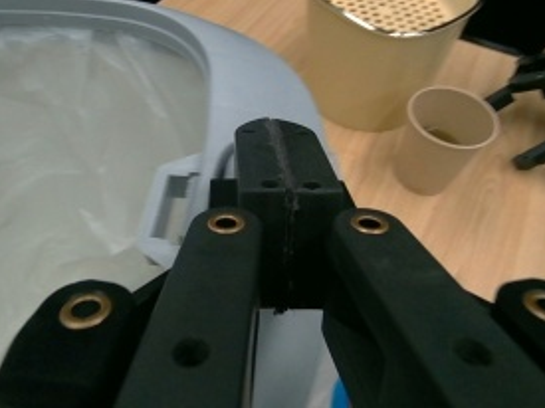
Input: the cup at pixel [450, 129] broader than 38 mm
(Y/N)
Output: Y
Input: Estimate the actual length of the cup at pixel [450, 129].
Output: 99 mm
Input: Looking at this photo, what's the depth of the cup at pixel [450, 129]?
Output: 406 mm
